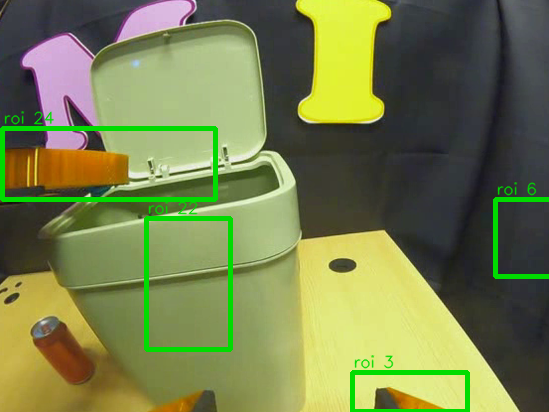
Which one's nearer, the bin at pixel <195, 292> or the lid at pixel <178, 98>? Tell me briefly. Looks like the bin.
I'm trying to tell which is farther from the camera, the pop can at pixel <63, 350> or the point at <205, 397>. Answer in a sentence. The pop can at pixel <63, 350> is further.
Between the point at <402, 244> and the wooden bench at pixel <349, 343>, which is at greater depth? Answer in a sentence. The farther one is the point at <402, 244>.
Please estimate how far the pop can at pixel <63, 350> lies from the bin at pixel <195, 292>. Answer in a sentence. I get 314 millimetres.
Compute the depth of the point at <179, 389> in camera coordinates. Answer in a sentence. It's about 248 millimetres away.
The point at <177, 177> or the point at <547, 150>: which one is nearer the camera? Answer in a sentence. It looks like the point at <177, 177> is nearer.
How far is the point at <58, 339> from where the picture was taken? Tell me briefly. 327 millimetres, roughly.
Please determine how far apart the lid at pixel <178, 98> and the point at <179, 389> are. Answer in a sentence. I get 350 millimetres.
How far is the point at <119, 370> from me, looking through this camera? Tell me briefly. Somewhere near 382 millimetres.
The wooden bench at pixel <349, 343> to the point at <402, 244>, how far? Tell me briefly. Close to 407 millimetres.
